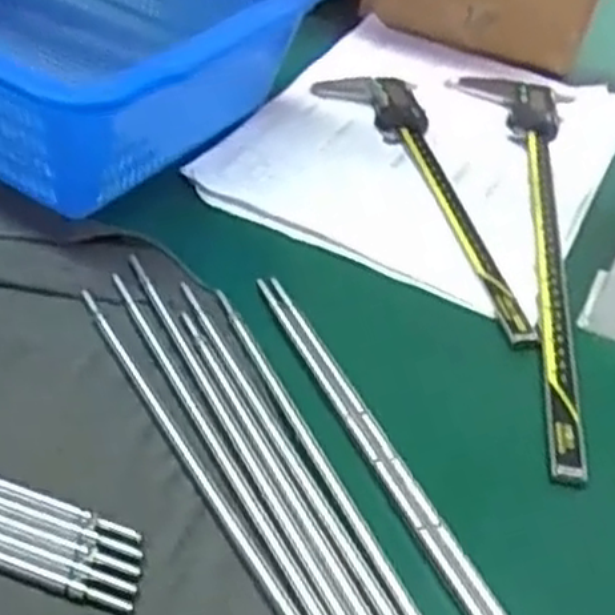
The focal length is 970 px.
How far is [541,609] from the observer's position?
42.2 cm

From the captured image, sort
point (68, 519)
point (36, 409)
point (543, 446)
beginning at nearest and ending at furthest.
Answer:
point (68, 519) < point (36, 409) < point (543, 446)

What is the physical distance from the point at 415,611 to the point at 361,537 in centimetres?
3.8

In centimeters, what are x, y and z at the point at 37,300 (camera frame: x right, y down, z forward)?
(-13.8, -0.4, 48.5)

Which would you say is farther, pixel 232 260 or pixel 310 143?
pixel 310 143

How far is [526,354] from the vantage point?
52.2 centimetres

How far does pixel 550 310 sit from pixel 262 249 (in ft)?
0.536

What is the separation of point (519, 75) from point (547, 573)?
40.7 cm

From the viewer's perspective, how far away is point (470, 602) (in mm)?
403

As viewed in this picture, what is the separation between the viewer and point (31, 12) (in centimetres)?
67.2

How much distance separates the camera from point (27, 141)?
1.627 feet

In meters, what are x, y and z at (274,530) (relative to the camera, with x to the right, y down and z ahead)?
(-0.014, 0.094, 0.410)

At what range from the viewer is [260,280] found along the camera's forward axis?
525mm

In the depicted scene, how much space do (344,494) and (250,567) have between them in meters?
0.058

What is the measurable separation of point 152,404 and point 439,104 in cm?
35.8

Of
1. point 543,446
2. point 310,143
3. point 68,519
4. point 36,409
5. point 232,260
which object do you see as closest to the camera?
point 68,519

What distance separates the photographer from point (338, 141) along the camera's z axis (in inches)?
26.49

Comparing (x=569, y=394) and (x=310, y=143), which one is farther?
(x=310, y=143)

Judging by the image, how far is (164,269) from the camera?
0.521 metres

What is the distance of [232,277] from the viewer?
531 millimetres

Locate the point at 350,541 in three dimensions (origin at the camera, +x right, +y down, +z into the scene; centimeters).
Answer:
(1.8, 9.9, 41.4)

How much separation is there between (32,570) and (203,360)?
0.140 metres

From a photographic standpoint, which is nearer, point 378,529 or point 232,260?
point 378,529
